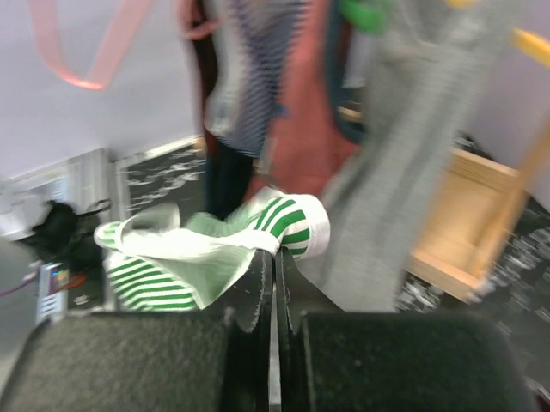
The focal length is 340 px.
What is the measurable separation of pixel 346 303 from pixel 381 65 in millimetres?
322

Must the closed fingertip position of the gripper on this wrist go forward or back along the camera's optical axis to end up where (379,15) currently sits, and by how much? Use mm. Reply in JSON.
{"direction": "forward", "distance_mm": 70}

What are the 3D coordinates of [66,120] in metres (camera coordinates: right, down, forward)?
(-0.465, -0.196, 0.732)

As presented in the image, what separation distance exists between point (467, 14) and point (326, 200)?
0.863 ft

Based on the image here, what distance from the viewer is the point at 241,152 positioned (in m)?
0.457

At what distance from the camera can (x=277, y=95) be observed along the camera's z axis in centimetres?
42.4

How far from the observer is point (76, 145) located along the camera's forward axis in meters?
0.783

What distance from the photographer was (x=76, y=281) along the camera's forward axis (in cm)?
60.1

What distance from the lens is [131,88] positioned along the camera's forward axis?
728mm

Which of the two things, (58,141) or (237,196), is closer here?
(237,196)

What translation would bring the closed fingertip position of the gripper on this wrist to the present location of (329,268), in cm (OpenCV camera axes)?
(7.5, 6.4, 33.2)

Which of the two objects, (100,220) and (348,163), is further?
(100,220)

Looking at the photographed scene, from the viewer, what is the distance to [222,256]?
0.502ft

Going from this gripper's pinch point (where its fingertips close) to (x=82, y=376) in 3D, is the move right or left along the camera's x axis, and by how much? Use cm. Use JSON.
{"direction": "left", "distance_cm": 1.6}

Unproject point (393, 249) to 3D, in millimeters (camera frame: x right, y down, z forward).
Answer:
(162, 56, 474)

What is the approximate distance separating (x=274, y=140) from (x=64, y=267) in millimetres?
454

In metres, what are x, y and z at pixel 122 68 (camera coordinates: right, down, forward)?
(-0.322, -0.293, 0.689)

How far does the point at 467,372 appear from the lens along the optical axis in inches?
1.18

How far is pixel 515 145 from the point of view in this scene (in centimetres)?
57.5

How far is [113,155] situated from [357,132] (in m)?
0.661

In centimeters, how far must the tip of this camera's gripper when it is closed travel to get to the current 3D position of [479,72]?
25.6

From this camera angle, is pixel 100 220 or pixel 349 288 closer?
pixel 349 288

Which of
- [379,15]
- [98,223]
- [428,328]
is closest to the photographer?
[428,328]

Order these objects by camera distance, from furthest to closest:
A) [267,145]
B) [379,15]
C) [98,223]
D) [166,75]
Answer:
[166,75]
[98,223]
[267,145]
[379,15]

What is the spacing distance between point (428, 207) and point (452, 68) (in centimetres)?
16.3

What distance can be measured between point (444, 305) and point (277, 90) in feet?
1.283

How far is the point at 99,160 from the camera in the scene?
79.0cm
